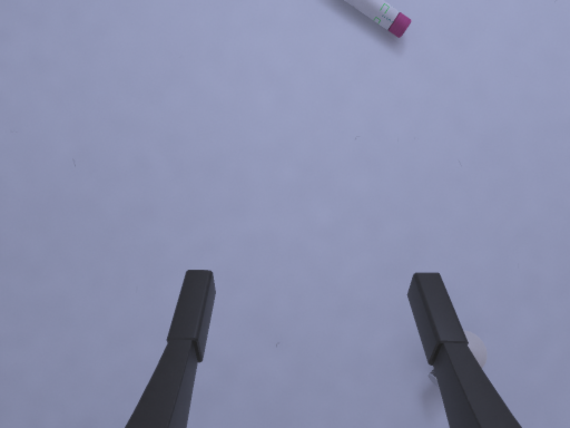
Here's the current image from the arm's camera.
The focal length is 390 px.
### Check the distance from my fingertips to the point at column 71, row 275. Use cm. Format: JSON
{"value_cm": 15.0}

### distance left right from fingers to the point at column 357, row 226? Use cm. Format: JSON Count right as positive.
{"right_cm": 3.8}

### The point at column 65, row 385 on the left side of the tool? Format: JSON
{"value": true}

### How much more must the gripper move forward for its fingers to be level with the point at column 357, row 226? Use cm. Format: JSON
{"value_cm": 10.1}

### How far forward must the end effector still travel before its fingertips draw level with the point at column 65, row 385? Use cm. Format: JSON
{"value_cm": 0.8}

